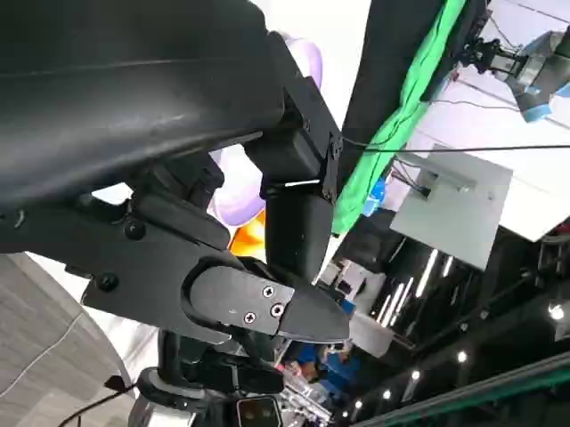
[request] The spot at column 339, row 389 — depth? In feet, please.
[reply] 17.1
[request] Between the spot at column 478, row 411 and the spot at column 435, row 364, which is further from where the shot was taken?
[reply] spot at column 435, row 364
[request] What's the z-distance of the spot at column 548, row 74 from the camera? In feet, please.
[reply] 2.8
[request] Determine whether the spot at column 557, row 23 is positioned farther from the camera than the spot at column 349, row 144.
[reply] yes
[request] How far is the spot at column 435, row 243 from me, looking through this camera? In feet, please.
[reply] 3.9
